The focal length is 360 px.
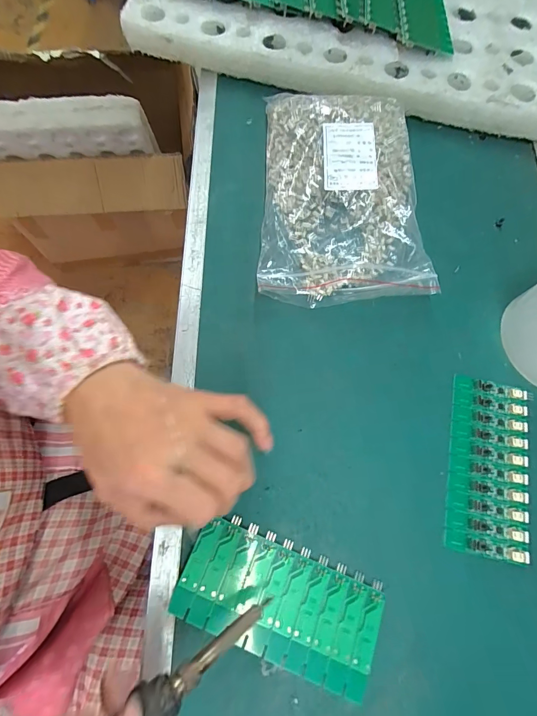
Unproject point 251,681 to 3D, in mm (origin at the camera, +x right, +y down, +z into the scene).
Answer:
(-10, 214, 251)

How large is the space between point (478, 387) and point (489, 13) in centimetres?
48.4

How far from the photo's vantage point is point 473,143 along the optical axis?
0.398 m

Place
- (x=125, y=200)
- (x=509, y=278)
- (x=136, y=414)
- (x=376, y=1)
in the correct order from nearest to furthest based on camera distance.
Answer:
(x=136, y=414) → (x=509, y=278) → (x=376, y=1) → (x=125, y=200)

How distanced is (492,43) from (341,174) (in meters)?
0.290

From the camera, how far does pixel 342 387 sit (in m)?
0.309

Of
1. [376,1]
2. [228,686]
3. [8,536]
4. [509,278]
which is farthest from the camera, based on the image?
[376,1]

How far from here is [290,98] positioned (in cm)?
36.2

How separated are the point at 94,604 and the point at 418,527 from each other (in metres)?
0.320

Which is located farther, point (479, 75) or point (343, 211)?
point (479, 75)

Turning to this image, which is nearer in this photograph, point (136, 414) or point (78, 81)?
point (136, 414)

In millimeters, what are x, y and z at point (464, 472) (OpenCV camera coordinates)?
(160, 92, 292)

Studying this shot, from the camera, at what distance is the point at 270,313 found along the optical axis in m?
0.324

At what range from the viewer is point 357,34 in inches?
15.70

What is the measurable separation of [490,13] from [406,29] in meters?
0.146

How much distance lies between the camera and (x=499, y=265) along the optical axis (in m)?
0.349

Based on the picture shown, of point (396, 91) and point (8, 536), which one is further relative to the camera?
point (396, 91)

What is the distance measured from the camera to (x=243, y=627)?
215 mm

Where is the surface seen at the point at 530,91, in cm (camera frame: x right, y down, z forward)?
(29.6, -30.2, 37.8)

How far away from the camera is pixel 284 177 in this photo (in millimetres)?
353

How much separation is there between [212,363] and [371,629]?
22.2 cm

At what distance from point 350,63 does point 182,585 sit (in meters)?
0.521

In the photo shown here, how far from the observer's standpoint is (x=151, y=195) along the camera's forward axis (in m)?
0.799
